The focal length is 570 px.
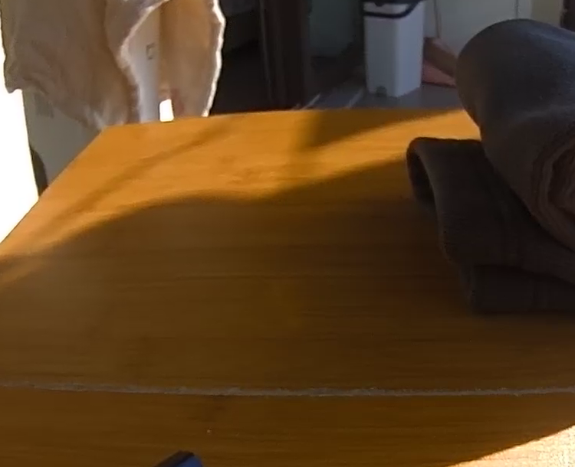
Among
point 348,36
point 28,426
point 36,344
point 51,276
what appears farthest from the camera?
point 348,36

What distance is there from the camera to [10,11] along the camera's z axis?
438 millimetres

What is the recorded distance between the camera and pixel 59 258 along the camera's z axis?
272mm

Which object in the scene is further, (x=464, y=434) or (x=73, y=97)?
(x=73, y=97)

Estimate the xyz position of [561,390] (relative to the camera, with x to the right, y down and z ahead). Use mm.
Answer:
(88, 50, 165)

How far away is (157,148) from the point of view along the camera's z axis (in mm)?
378

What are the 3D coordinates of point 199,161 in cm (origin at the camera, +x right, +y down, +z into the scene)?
(-5.5, -4.5, 35.1)

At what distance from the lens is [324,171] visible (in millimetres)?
317

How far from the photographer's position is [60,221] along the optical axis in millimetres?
306

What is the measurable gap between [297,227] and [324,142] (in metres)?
0.100

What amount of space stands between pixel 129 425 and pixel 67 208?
0.591ft

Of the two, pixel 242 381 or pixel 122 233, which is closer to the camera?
pixel 242 381

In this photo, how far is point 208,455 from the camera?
16.2 centimetres

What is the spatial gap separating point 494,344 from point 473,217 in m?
0.045

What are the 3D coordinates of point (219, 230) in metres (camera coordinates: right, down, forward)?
(-0.033, -0.002, 0.274)

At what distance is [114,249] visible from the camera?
0.888 feet

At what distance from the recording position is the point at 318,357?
19.3cm

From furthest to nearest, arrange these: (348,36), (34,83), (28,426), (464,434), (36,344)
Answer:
(348,36), (34,83), (36,344), (28,426), (464,434)

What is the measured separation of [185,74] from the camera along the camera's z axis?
0.517 meters

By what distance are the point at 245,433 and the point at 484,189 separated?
0.121 m

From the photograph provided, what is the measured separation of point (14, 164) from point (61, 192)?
418 mm

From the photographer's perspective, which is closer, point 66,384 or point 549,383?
point 549,383

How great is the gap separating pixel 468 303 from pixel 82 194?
23.7 centimetres
